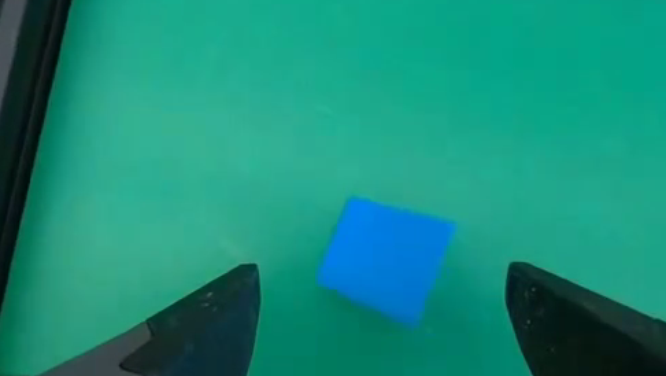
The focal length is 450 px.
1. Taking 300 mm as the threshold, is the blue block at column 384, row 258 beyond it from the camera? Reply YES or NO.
NO
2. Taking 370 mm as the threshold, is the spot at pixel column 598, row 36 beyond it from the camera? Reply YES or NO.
NO
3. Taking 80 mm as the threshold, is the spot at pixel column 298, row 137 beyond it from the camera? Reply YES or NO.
YES
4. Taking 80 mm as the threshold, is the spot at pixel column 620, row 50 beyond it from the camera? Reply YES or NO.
YES
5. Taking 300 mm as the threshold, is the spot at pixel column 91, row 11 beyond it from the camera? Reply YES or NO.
NO
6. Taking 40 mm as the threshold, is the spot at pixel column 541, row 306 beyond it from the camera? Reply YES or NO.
YES
